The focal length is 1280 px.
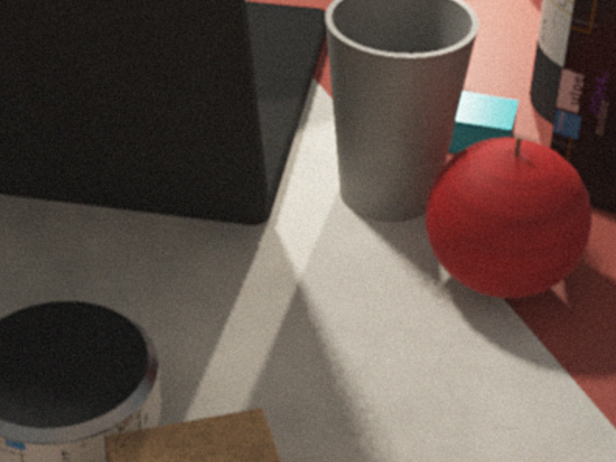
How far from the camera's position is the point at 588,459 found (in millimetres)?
554

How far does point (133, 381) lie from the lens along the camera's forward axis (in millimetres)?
532

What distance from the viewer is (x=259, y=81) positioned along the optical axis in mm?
767

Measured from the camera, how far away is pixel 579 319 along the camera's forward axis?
0.625m

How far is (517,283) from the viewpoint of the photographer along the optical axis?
60.2 centimetres

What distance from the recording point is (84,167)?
650 mm

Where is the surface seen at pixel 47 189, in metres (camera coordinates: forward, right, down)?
(0.676, -0.138, -0.022)

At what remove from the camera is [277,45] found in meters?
0.801

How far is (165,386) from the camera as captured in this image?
0.579 metres

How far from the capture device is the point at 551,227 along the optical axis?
59.0 cm
